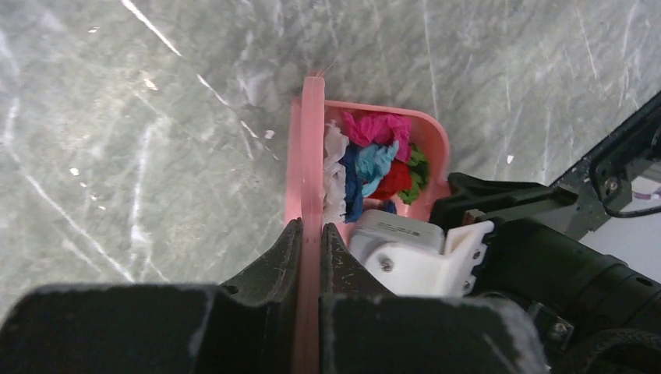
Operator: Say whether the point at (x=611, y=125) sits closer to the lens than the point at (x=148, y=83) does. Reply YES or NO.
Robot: NO
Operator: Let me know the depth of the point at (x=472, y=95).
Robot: 29.3 cm
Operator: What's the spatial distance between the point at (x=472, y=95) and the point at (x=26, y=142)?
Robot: 32.6 cm
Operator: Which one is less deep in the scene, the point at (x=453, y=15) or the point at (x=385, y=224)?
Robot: The point at (x=385, y=224)
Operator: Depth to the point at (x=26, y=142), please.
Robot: 20.0 cm
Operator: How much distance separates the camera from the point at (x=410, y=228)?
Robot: 15.1 cm
